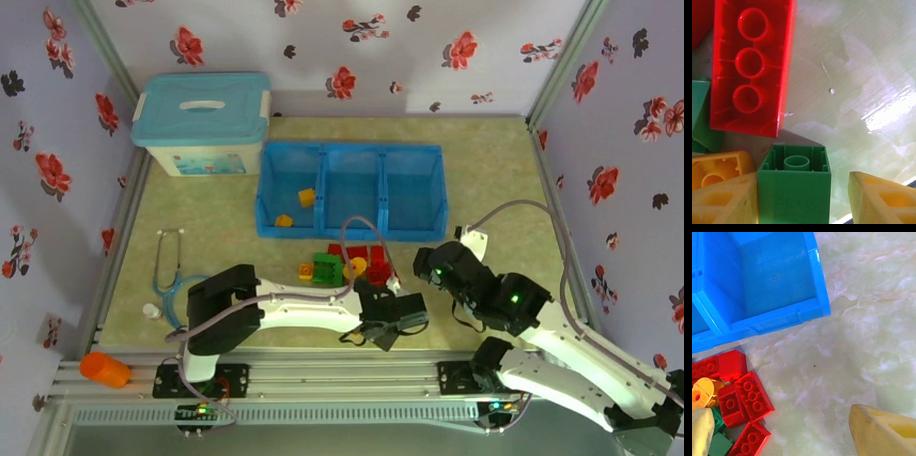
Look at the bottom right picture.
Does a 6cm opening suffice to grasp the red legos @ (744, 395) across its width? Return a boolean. true
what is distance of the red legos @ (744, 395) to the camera approximately 26.5cm
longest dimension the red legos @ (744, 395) approximately 6.6cm
